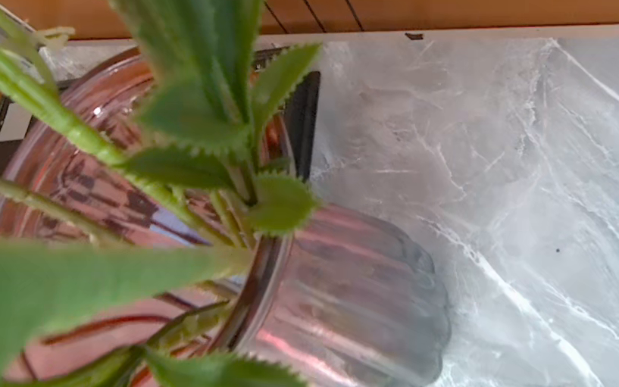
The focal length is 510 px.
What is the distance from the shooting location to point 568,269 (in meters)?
0.28

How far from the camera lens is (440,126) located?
1.100 feet

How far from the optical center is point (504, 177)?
309mm

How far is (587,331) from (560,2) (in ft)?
0.63

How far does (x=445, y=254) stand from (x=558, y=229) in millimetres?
65

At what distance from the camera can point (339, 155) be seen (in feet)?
1.18

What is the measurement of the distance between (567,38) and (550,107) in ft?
0.16

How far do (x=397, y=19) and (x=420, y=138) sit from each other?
9.9 cm

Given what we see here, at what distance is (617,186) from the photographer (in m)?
0.28

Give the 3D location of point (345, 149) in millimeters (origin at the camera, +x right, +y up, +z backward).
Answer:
(26, 31, -359)

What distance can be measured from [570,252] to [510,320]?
49mm

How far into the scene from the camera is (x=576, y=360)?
26.8 centimetres

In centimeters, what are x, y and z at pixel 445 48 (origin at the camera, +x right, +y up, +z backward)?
(9.6, 9.7, -35.1)

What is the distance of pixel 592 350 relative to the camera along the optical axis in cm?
26.6

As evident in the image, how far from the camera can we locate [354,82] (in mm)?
374

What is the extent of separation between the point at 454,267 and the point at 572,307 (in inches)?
2.52

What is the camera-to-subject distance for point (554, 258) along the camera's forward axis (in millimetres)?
285

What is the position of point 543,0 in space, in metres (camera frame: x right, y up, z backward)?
(0.156, 0.120, -0.324)
